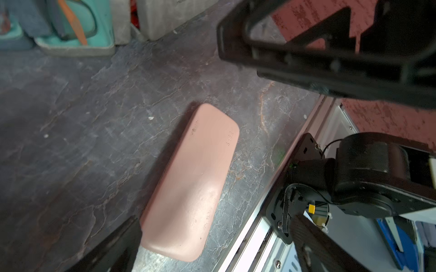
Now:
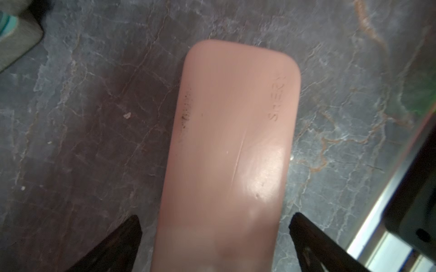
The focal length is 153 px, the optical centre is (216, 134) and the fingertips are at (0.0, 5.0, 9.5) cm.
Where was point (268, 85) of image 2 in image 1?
[228, 131]
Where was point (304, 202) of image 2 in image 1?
[231, 193]
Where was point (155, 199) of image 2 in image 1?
[152, 172]
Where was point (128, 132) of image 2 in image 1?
[148, 127]
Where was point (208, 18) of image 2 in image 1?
[206, 92]
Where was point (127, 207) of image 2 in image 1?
[130, 173]
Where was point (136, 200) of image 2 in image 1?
[139, 169]
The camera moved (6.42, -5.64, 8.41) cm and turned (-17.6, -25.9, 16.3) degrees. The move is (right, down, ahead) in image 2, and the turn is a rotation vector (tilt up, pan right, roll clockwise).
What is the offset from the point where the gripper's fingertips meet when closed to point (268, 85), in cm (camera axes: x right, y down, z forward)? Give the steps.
Match in image 1: (228, 131)
Lens distortion: small
Without the rotation = (228, 131) rotated by (17.6, 25.9, -16.3) degrees = (299, 62)
Shift in x = 299 − 268 = 31 px
Pixels from centre = 299 − 216 = 83 px
Depth = (focal length × move right − pixels from centre × move ahead) / shift = (153 × 6.42 − 83 × 8.41) / 31 = (982.26 − 698.03) / 31 = 284.23 / 31 = 9.2 cm
Right of the camera ≈ 3.2 cm
Down from the camera ≈ -2.8 cm
From the fingertips = (right, down, depth) − fingertips = (3.2, -2.8, 9.2) − (0.0, 5.0, 9.5) = (3.2, -7.8, -0.3) cm
Would closing now pinch that exact spot? no
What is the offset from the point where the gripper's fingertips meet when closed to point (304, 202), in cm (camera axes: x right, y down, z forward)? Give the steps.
Match in image 1: (231, 193)
Lens distortion: small
Without the rotation = (231, 193) rotated by (17.6, 25.9, -16.3) degrees = (318, 131)
Shift in y = 131 − 202 = -71 px
Pixels from centre = 131 − 134 = -3 px
Depth = (focal length × move down − pixels from centre × move ahead) / shift = (153 × (-5.64) − (-3) × 8.41) / (-71) = (-862.92 − (-25.23)) / (-71) = -837.69 / (-71) = 11.8 cm
Right of the camera ≈ 6.8 cm
Down from the camera ≈ 4.9 cm
From the fingertips = (right, down, depth) − fingertips = (6.8, 4.9, 11.8) − (0.0, 5.0, 9.5) = (6.8, -0.1, 2.3) cm
Would closing now pinch that exact spot? no
